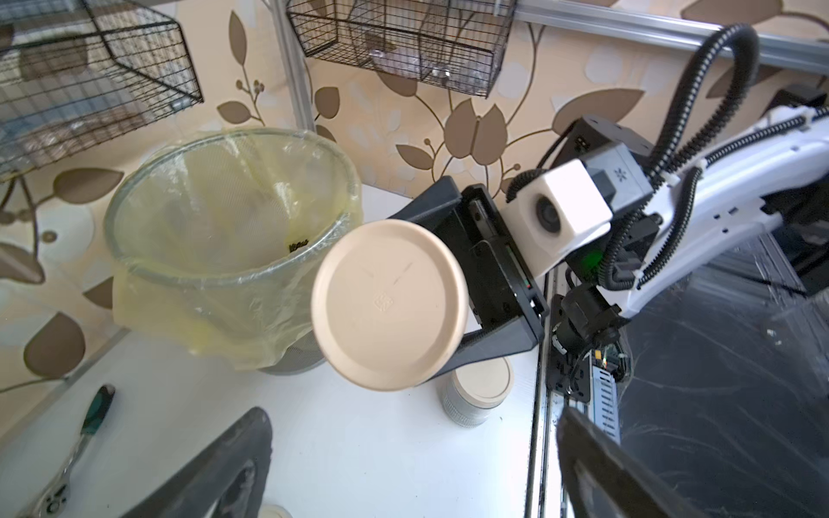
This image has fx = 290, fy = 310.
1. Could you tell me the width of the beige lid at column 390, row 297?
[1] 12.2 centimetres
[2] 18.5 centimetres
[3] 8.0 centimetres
[3]
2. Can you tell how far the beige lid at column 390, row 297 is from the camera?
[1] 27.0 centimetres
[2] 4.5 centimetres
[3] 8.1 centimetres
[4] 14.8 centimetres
[4]
